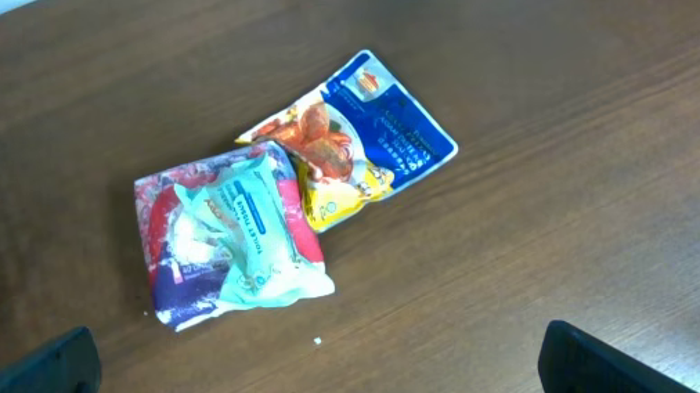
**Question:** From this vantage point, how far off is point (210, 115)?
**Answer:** 44.2cm

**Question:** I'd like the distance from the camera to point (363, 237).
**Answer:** 40.5cm

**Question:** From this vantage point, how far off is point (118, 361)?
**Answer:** 36.5cm

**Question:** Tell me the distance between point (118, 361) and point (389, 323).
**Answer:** 23.0cm

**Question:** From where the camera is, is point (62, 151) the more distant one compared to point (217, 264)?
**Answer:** yes

